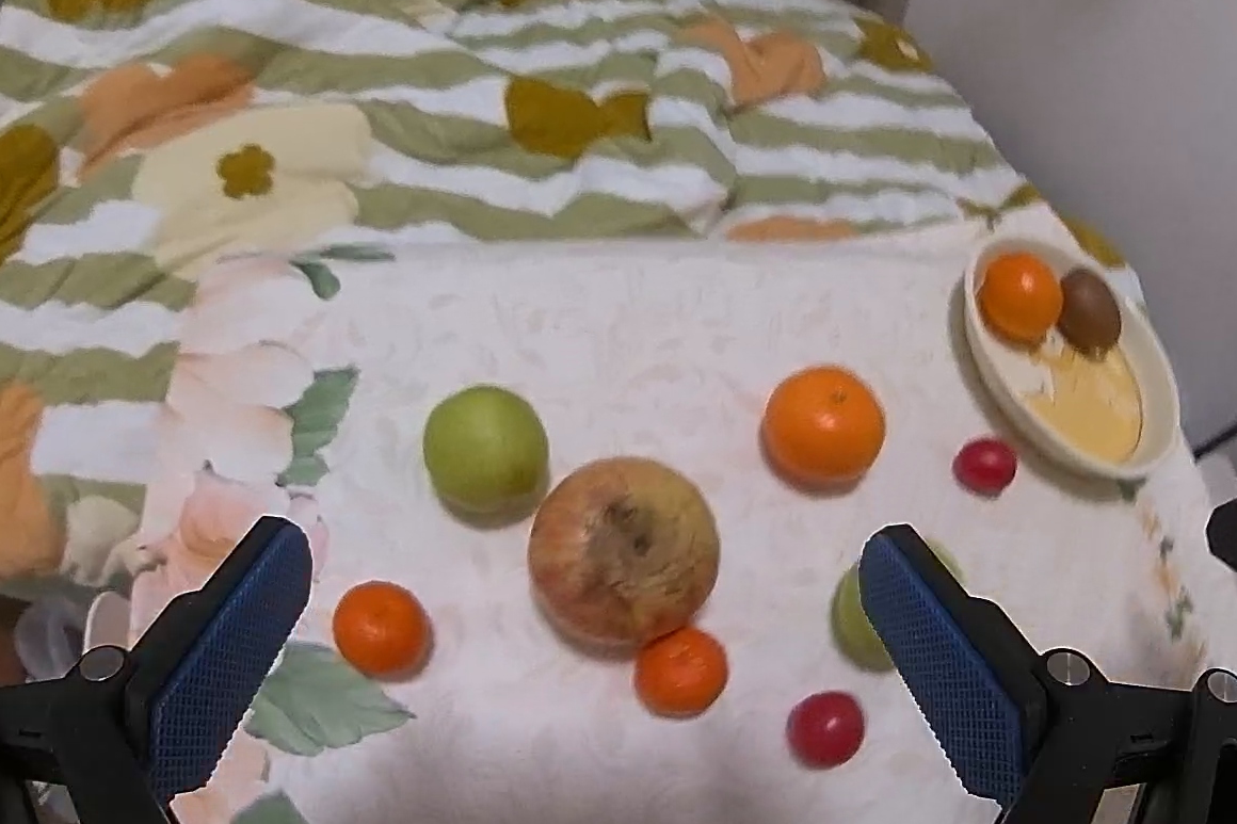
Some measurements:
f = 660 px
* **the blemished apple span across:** 7.2 centimetres
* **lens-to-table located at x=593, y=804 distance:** 20.7 centimetres
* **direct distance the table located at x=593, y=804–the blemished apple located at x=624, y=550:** 10.8 centimetres
